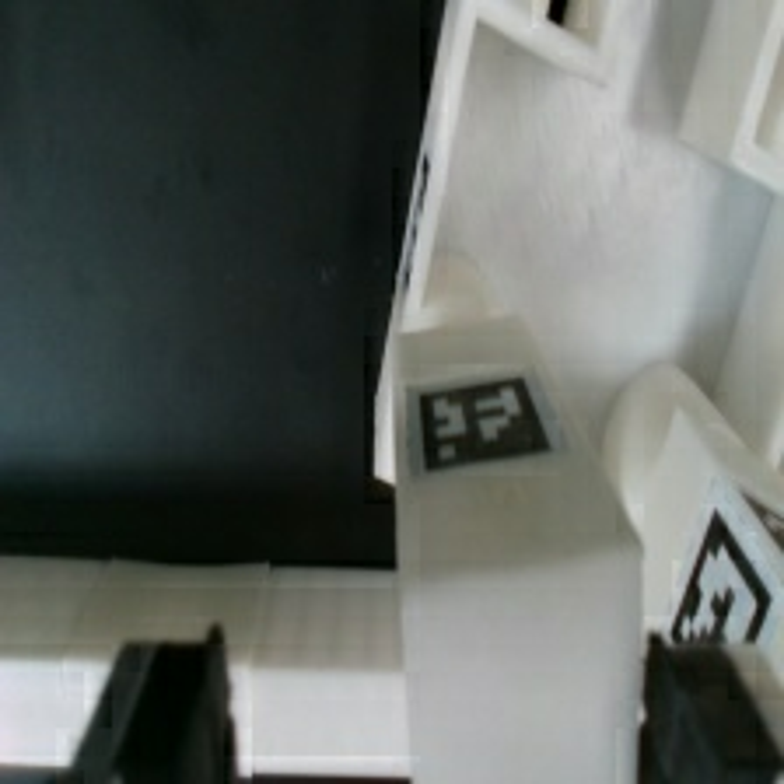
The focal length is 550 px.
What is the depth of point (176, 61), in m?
0.150
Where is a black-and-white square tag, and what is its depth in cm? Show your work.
Position in the image: (495, 421)
Opposite edges: (423, 432), (537, 413)
Size in the image = √((537 - 423)² + (432 - 413)²) = 116 px
True size ≈ 2.0 cm
Distance = focal length · true size / size in the image = 550 · 2.0 / 116 = 9.5 cm
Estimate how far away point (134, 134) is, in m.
0.154
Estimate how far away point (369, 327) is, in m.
0.167
